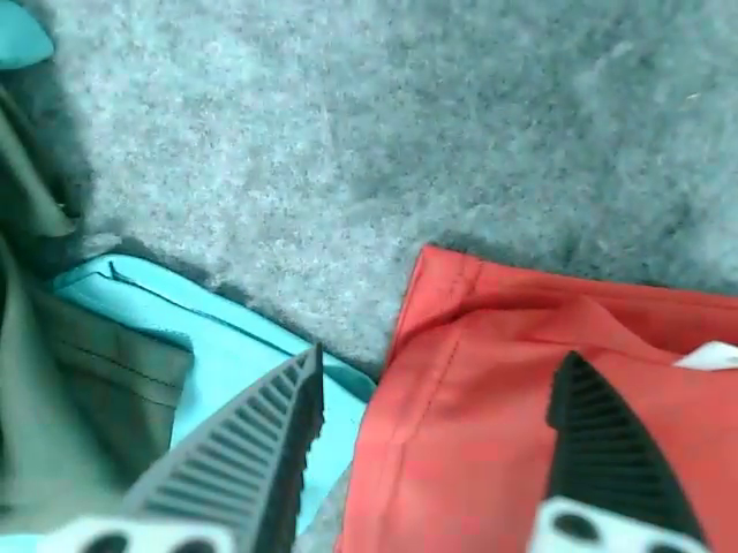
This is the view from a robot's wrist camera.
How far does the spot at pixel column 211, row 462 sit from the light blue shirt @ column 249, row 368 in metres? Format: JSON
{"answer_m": 0.092}
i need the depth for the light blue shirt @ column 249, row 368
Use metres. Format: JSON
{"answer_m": 0.178}
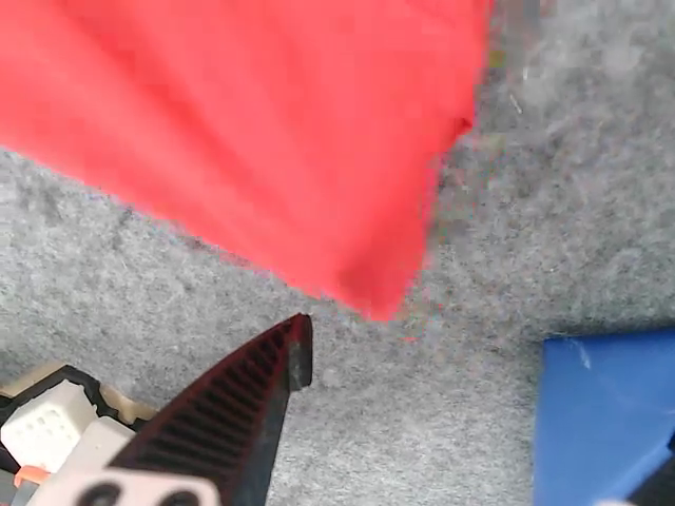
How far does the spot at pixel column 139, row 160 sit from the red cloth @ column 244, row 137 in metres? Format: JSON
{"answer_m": 0.040}
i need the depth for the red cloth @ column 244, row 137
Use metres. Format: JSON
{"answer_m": 0.148}
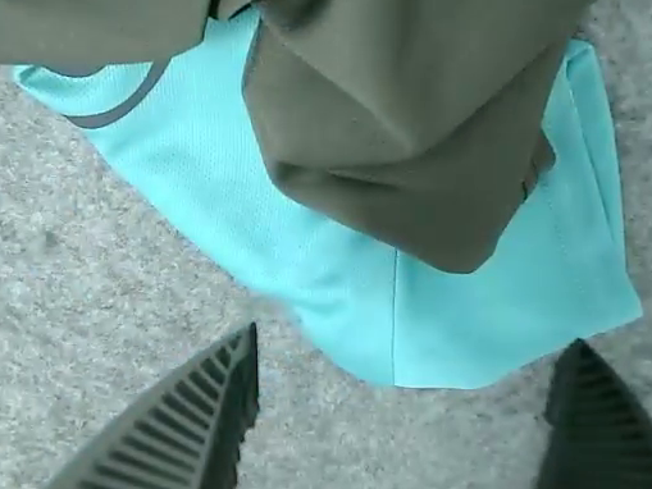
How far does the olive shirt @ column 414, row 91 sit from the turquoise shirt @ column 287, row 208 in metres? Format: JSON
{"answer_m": 0.065}
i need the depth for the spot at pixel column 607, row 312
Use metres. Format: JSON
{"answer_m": 0.217}
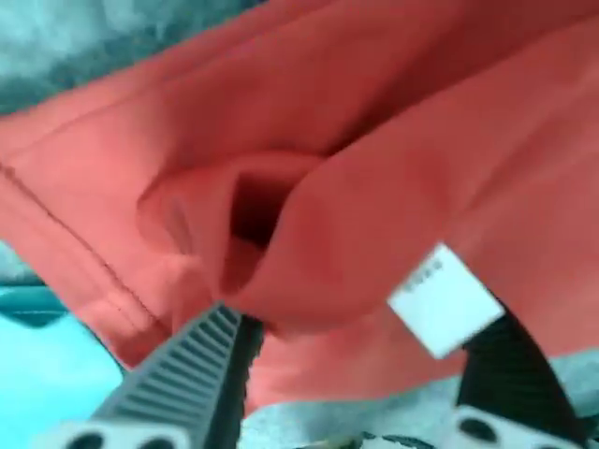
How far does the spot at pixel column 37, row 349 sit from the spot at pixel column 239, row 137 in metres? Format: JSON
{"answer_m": 0.102}
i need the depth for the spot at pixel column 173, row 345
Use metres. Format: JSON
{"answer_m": 0.096}
